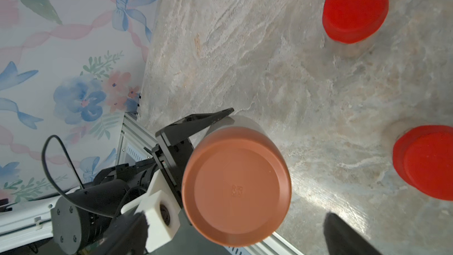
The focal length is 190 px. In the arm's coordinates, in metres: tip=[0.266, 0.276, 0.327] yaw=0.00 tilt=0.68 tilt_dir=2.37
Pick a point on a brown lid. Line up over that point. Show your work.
Brown lid: at (236, 178)
Spot straight below the gripper: (269, 193)
Gap right in the image ~ -0.021 m
Gap up in the image ~ 0.009 m
Image right, in the arm's axes = (cos(yaw), sin(yaw)) = (cos(0.00), sin(0.00)) = (1.000, 0.000)
Image up, in the arm's axes = (-sin(yaw), cos(yaw)) = (0.000, 1.000)
Move = gap right * image right + gap up * image up = -0.021 * (1.000, 0.000) + 0.009 * (0.000, 1.000) = (-0.021, 0.009) m
New position = tip + move = (0.266, 0.276) + (-0.021, 0.009) = (0.245, 0.285) m
Length of the move = sqrt((-0.021)**2 + 0.009**2) = 0.023 m
Lined up to begin with (within 0.02 m)? 0.023 >= 0.02, so no
